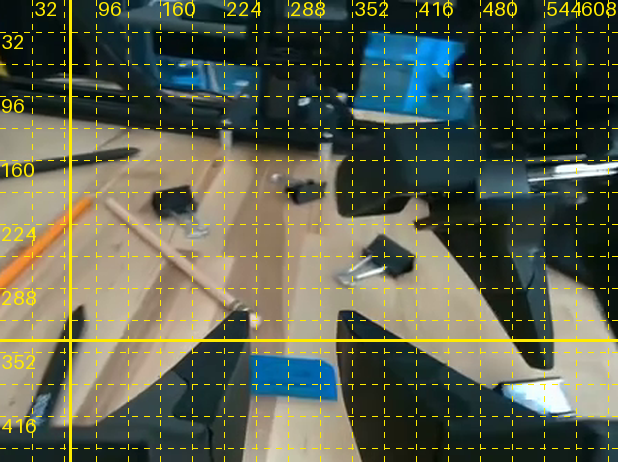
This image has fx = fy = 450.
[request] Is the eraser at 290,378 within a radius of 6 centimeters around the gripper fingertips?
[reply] no
